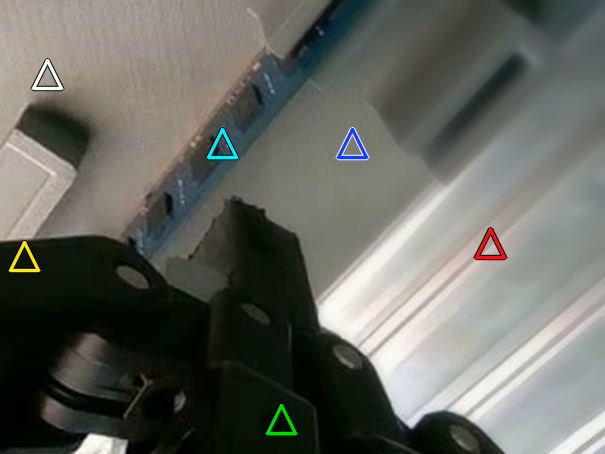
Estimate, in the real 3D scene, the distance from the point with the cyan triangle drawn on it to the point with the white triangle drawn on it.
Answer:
0.045m
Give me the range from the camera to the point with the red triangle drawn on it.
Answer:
0.229m
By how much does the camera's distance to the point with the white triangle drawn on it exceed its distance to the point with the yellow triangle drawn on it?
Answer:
0.082m
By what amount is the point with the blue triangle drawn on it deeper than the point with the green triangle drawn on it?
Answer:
0.111m
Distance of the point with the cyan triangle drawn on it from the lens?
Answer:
0.184m
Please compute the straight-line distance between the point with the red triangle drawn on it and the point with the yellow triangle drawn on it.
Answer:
0.150m
